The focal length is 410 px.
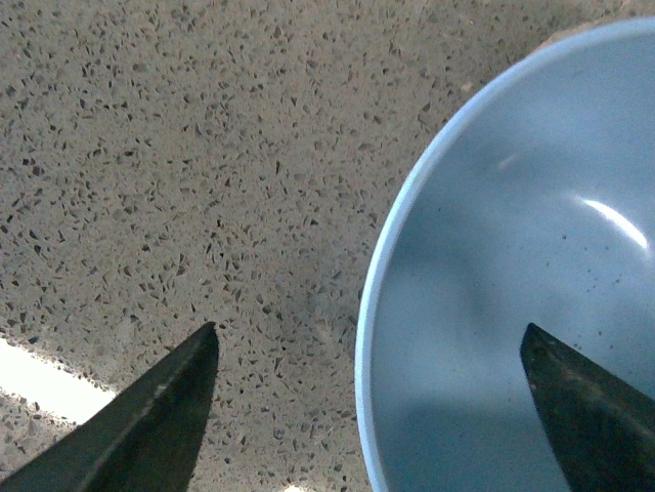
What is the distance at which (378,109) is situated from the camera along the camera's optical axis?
128 mm

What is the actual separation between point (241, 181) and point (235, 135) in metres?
0.01

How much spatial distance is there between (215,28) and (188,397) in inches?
4.25

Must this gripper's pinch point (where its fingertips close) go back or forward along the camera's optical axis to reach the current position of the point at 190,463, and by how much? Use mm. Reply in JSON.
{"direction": "back", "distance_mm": 21}

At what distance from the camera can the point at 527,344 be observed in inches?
3.76

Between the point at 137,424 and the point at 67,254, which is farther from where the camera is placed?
the point at 67,254

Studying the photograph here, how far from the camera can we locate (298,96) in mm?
126

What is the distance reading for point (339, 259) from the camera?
0.410ft

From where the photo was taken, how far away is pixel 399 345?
0.384ft

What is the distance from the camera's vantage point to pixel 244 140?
0.407 feet

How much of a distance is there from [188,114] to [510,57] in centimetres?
10.5

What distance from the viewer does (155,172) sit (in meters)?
0.12

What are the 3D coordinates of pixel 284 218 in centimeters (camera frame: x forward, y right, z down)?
(12.4, -1.3, -1.0)

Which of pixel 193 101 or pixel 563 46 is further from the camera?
pixel 193 101

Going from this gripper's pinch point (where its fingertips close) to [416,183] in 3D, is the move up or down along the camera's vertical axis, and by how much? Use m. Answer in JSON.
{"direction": "up", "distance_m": 0.033}

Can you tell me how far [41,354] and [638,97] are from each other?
0.552 feet

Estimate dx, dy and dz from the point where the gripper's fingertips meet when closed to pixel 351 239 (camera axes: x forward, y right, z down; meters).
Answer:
(0.024, -0.001, -0.025)

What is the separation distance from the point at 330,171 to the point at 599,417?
0.09m

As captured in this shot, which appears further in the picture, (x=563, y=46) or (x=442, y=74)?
(x=442, y=74)

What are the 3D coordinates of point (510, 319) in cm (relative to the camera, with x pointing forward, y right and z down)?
(12.8, 5.8, 2.1)

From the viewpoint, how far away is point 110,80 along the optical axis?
12.1cm

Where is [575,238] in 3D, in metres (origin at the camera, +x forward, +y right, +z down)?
(0.131, 0.080, -0.004)

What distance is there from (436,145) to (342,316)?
67mm

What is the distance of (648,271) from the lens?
0.13 m

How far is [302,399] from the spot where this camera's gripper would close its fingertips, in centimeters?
3.5
